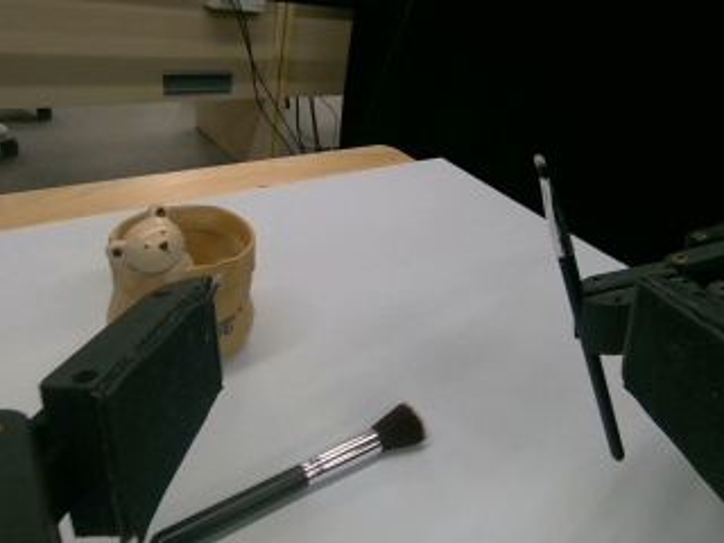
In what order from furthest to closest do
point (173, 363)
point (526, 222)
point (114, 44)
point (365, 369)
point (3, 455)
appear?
point (114, 44), point (526, 222), point (365, 369), point (173, 363), point (3, 455)

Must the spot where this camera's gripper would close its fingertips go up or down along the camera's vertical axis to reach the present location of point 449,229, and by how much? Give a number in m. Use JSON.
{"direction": "up", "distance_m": 0.051}

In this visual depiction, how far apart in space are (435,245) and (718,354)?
40.6cm

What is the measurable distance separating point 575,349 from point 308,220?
25.9cm

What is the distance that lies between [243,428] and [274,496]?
0.048 meters

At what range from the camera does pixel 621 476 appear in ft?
0.952

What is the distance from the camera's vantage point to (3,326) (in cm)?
29.9

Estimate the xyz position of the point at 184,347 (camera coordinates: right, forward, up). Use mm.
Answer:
(-30, 83, -13)

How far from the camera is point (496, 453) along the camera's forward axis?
11.35 inches

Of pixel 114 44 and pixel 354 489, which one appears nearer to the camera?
pixel 354 489

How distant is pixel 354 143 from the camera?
1.643 m

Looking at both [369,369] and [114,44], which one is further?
[114,44]

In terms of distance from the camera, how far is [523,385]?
33.8 centimetres

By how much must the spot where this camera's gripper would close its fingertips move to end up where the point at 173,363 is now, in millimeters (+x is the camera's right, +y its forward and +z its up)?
(-42, -34, -7)

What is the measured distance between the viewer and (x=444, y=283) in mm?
422

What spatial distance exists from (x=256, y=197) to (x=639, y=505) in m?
0.394

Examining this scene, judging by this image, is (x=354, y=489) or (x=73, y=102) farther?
(x=73, y=102)

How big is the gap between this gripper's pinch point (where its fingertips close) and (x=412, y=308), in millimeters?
276

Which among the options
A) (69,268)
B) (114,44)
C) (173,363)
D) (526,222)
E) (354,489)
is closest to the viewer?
(173,363)

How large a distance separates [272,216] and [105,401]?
411mm

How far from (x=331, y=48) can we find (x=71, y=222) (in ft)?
4.925

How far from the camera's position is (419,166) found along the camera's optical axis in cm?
63.4

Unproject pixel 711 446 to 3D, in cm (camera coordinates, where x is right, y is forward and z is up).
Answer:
(5.4, 7.4, -2.7)

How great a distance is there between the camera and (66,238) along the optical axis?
0.379 m

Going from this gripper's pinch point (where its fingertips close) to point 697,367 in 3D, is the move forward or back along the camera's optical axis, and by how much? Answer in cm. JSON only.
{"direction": "back", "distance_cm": 3.8}

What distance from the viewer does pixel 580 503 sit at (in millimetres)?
270

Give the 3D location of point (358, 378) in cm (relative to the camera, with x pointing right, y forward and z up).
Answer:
(-0.2, 31.6, -6.9)
